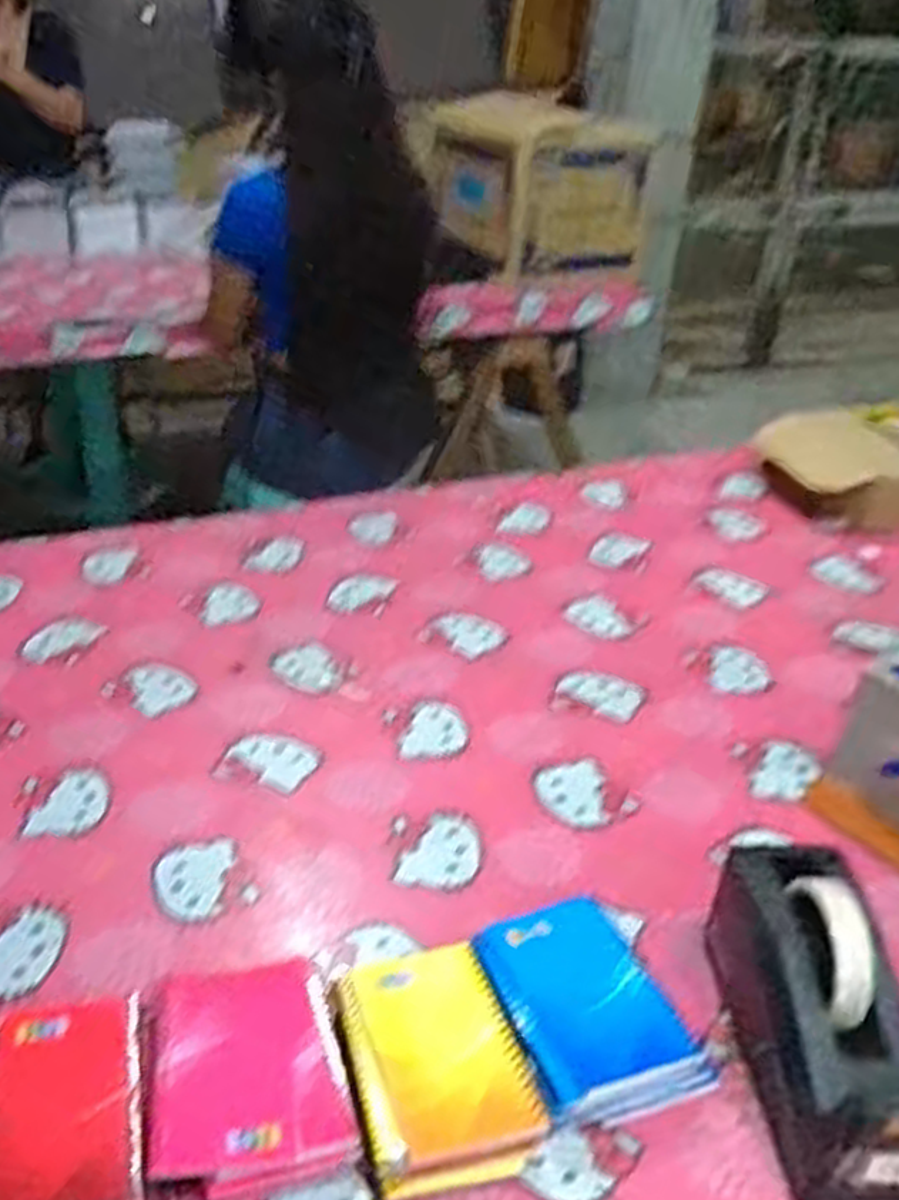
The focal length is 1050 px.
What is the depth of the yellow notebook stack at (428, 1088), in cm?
64.0
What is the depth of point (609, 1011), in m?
0.648
